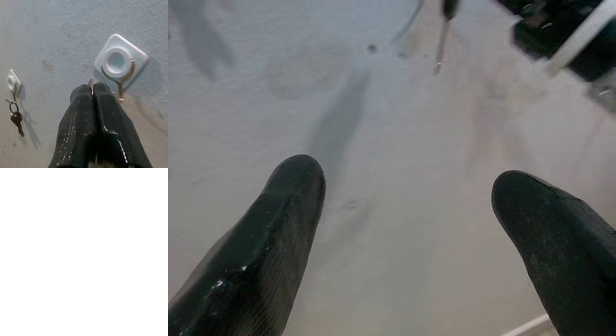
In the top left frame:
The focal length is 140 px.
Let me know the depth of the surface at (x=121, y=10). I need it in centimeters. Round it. 13 centimeters
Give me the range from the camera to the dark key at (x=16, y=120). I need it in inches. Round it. 11 inches
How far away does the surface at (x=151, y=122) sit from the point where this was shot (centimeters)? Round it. 13 centimeters
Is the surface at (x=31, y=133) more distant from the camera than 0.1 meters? Yes
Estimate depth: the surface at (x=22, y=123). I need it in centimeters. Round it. 29 centimeters
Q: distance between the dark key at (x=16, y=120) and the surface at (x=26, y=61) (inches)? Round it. 5 inches
